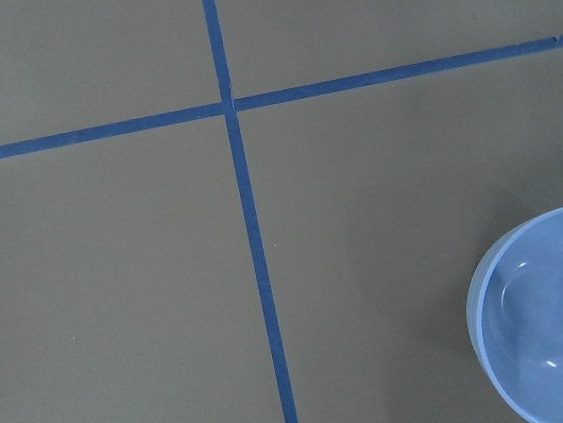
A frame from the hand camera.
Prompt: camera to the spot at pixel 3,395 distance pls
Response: 37.5 centimeters

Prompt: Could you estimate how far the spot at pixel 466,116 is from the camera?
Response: 39.2 centimeters

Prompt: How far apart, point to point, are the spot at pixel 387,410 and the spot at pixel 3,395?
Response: 29.4 centimeters

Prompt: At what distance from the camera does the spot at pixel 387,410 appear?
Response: 38.6 centimeters

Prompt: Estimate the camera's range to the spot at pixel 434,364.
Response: 38.8 centimeters

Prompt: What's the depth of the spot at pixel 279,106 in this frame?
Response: 38.6 centimeters

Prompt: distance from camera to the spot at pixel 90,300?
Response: 37.8 centimeters

